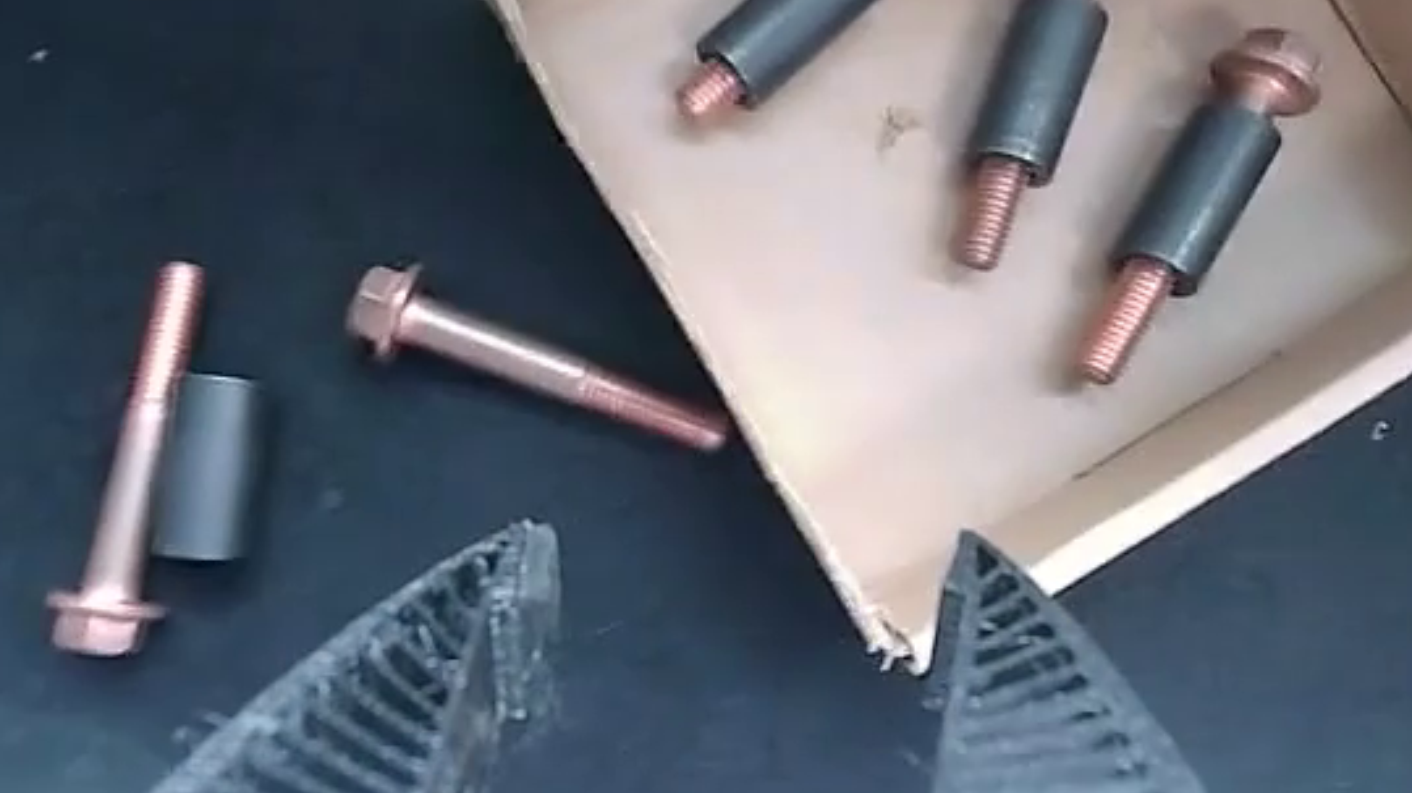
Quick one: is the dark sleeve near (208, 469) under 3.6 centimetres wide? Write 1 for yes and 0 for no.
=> 1
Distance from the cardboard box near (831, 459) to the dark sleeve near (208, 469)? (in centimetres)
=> 11.7 centimetres.
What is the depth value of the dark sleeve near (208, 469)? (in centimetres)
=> 21.7 centimetres.
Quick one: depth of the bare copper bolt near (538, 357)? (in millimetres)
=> 227 millimetres.
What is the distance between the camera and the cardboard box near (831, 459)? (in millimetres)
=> 230 millimetres.
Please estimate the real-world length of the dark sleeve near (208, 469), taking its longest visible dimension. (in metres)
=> 0.035 metres.
